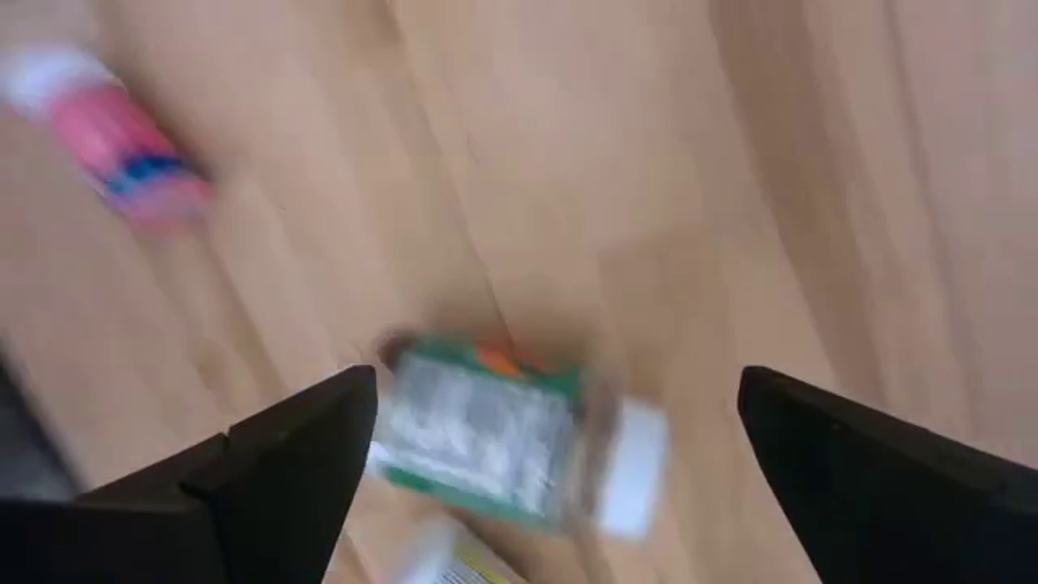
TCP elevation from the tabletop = 0.113 m.
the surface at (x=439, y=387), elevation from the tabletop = 0.058 m.
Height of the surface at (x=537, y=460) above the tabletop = 0.064 m.
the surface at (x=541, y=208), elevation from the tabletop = 0.000 m.
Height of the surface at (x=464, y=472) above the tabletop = 0.069 m.
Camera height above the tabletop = 0.211 m.
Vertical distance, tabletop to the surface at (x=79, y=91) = 0.030 m.
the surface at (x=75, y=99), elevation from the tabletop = 0.033 m.
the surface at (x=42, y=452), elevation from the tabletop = 0.000 m.
